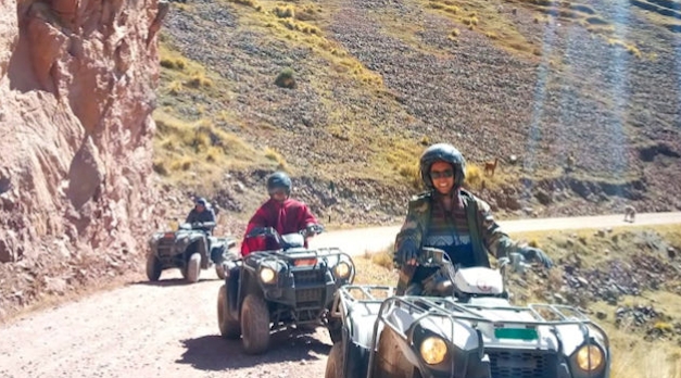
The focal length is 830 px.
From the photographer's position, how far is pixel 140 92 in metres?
21.3

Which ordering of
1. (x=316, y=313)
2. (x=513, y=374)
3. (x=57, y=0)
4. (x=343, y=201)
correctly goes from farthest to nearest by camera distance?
(x=343, y=201)
(x=57, y=0)
(x=316, y=313)
(x=513, y=374)

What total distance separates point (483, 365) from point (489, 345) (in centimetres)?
13

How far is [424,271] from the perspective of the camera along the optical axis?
6.03m

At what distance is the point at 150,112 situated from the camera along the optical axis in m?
21.9

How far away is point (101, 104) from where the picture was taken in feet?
60.5

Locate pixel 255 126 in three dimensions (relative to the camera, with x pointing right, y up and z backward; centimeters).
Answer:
(-415, 306, -4088)

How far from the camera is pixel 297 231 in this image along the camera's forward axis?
10.6 m

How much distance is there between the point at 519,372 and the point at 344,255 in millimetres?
5609

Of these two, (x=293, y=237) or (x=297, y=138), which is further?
(x=297, y=138)

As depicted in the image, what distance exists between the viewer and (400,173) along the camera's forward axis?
40437 mm

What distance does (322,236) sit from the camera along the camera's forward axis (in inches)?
1126

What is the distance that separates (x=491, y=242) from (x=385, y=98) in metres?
44.5

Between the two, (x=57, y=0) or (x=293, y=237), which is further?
(x=57, y=0)

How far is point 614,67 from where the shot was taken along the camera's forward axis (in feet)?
213

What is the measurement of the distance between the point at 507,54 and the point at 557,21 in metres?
15.4

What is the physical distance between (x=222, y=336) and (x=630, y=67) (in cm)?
6132

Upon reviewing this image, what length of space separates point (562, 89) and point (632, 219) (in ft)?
74.0

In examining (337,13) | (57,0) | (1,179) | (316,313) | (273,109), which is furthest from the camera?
(337,13)

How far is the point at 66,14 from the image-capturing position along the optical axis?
1704 cm

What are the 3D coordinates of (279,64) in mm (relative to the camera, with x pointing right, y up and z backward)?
(-3631, 7433, -49906)

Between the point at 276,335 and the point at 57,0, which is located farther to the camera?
the point at 57,0

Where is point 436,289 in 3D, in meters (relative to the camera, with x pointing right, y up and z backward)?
(0.65, -0.68, -5.60)
